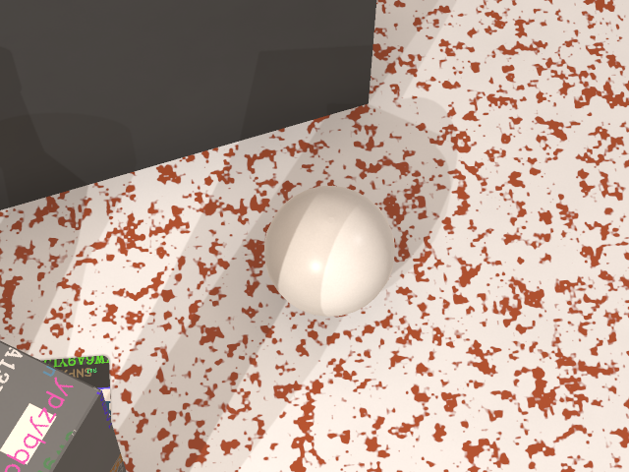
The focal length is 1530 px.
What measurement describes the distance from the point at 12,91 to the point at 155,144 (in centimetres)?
9.0

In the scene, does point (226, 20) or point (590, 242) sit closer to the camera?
point (226, 20)

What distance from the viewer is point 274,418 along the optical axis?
0.66m

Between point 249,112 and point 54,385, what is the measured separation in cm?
25.1

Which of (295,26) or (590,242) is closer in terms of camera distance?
(295,26)

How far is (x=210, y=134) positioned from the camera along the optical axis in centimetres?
70.7

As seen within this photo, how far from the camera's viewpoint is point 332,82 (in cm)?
70.4

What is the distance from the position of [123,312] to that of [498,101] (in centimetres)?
20.6

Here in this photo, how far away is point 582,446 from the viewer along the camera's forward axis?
0.65 meters

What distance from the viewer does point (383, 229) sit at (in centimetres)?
64.9

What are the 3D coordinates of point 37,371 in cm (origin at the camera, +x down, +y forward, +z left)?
(4.3, 48.2, 8.7)

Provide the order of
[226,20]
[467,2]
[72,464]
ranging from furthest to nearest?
1. [467,2]
2. [226,20]
3. [72,464]

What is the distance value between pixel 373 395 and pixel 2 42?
0.22m

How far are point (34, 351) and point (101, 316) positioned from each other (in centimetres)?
3.3

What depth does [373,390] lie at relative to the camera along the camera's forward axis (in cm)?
66.4

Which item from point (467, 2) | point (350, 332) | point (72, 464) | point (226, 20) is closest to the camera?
point (72, 464)

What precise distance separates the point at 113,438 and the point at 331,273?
0.15m

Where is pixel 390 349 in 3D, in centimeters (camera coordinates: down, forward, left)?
(5.0, 67.3, -3.4)

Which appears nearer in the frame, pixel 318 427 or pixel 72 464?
pixel 72 464

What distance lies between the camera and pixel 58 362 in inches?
26.27

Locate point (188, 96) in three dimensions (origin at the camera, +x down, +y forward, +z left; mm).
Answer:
(-61, 674, 56)

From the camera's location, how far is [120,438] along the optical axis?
2.141 ft

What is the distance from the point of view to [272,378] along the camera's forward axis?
666 millimetres
